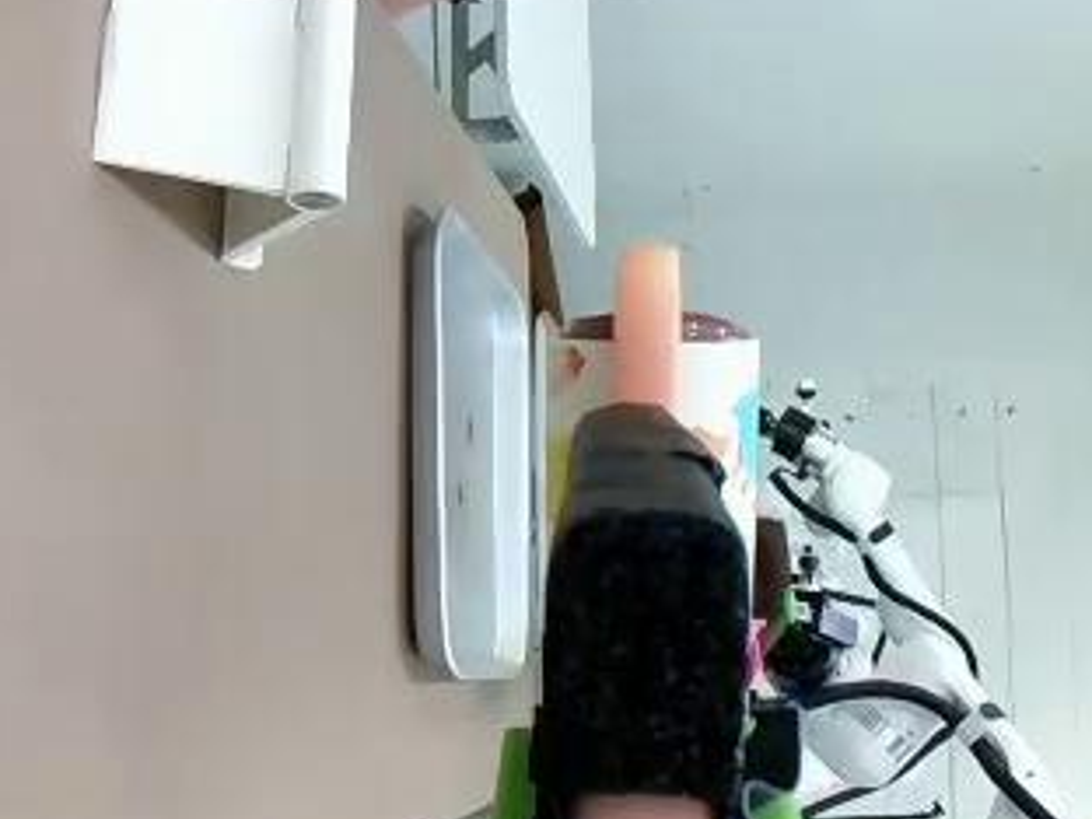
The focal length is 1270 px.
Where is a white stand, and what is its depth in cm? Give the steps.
Pixel: (229, 71)
Opposite edges: (101, 100), (348, 126)
Span in the image = √((348 − 101)² + (126 − 100)²) = 248 px
True span ≈ 10.7 cm
Depth = focal length × true span / span in the image = 1270 × 10.7 / 248 = 54.8 cm
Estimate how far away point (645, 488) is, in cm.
11.8
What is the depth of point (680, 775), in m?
0.109
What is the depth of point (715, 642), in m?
0.110
